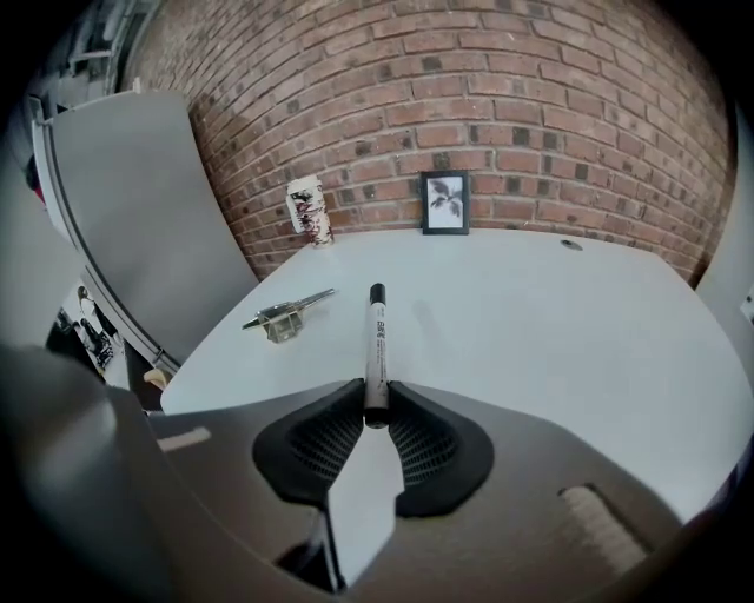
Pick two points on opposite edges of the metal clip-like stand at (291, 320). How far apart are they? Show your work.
Physical size ≈ 4.8 cm
Opposite edges: (286, 301), (296, 334)
Size in the image = √((296 − 286)² + (334 − 301)²) = 34 px
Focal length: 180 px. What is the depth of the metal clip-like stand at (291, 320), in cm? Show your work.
Depth = focal length × physical size / size in the image = 180 × 4.8 / 34 = 25.4 cm
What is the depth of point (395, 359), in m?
0.180
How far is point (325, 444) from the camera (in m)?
0.071
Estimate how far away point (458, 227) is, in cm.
37.5
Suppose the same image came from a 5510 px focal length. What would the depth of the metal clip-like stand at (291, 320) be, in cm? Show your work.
Depth = focal length × physical size / size in the image = 5510 × 4.8 / 34 = 777.9 cm
